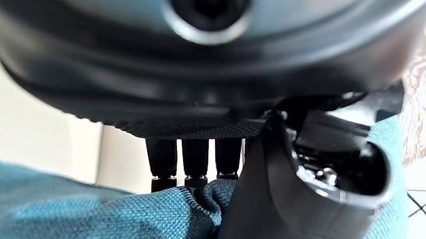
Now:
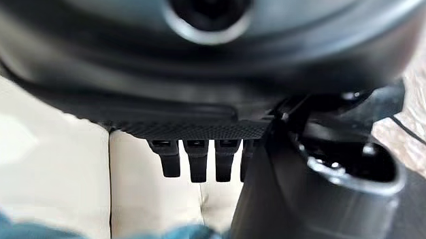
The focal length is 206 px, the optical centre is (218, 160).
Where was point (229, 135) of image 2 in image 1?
on the gripper
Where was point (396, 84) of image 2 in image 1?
on the gripper
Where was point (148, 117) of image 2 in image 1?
on the gripper
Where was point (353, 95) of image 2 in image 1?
on the gripper
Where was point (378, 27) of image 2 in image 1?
on the gripper
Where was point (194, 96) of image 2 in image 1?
on the gripper
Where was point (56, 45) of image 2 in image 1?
on the gripper
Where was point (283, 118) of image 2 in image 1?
on the gripper
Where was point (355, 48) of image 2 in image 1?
on the gripper
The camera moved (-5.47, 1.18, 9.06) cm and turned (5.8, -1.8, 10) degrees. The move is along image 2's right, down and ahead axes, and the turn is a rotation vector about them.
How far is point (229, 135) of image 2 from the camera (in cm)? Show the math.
Match in image 1: it moves with the camera, so can't triangulate
Depth by eye ≈ 9.7 cm
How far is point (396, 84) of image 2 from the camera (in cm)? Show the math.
Match in image 1: it moves with the camera, so can't triangulate
Depth by eye ≈ 6.2 cm
